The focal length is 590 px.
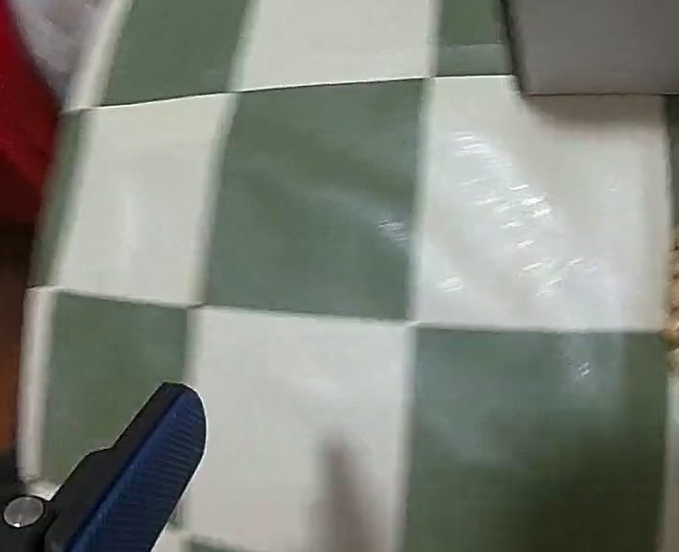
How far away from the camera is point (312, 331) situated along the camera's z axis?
17.5 centimetres

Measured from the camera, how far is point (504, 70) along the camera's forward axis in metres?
0.17

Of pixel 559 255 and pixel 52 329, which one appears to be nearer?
pixel 559 255

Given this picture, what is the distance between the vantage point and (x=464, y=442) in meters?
0.15

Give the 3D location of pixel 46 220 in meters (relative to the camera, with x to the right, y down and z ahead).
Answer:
(-0.127, -0.020, 0.228)

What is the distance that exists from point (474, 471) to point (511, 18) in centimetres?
11.9

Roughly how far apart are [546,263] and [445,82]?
66 mm

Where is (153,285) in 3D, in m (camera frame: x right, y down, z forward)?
(-0.066, 0.004, 0.200)

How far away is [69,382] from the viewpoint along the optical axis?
0.21 meters

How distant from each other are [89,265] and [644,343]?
0.19m

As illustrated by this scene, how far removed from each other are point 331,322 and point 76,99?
6.31 inches

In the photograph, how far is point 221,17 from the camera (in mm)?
214

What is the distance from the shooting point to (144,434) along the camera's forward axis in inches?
3.73

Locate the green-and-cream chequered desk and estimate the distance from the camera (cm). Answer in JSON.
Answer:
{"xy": [342, 161], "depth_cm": 18.2}

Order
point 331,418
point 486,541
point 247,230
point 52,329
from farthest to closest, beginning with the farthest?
point 52,329 → point 247,230 → point 331,418 → point 486,541

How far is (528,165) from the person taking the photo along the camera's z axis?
160mm

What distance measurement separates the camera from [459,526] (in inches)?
5.91

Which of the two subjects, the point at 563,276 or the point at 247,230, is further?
the point at 247,230
